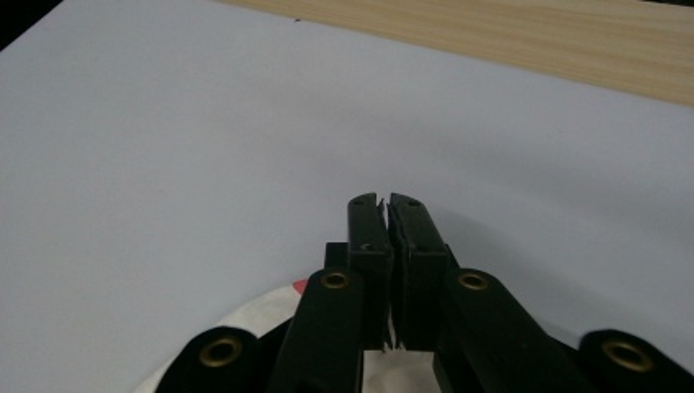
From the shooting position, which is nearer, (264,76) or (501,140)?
(501,140)

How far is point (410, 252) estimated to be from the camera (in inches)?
2.94

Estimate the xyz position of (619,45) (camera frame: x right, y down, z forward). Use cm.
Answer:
(14.8, -8.2, 19.2)

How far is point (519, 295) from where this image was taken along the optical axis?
0.394 ft

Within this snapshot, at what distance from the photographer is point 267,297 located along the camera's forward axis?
0.358 feet

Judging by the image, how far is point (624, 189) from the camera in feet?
0.430

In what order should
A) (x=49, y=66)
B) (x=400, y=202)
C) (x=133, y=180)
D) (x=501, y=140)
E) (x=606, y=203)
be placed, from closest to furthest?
(x=400, y=202) < (x=606, y=203) < (x=501, y=140) < (x=133, y=180) < (x=49, y=66)

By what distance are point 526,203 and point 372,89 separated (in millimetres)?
90

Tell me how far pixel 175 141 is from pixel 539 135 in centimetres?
17.3

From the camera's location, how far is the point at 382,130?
16.4 cm

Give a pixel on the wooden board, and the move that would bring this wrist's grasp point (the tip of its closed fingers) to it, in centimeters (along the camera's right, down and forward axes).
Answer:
[532,41], offset (9.8, -9.6, 9.1)

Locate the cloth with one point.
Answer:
(270, 308)

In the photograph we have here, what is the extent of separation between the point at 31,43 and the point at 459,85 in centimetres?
29.4

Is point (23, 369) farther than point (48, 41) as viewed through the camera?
No

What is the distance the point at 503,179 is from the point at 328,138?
3.08 inches

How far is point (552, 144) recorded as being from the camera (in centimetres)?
14.5

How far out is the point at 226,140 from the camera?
0.584 ft

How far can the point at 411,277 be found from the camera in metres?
0.074

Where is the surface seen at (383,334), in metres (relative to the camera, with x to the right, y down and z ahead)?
(0.008, 0.031, 0.078)
